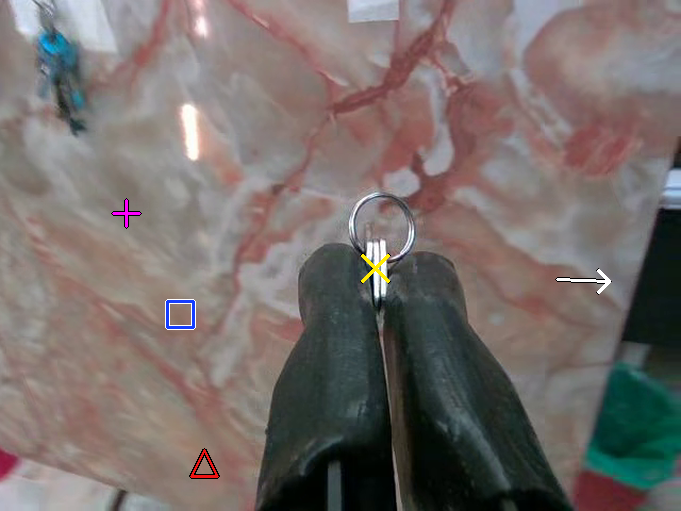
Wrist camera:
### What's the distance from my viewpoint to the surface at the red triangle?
Roughly 565 millimetres from the viewpoint.

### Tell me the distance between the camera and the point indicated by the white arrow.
308 millimetres.

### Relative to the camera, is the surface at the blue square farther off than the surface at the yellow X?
yes

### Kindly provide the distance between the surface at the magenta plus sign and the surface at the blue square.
Estimated: 117 millimetres.

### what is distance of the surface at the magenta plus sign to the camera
Around 419 millimetres.

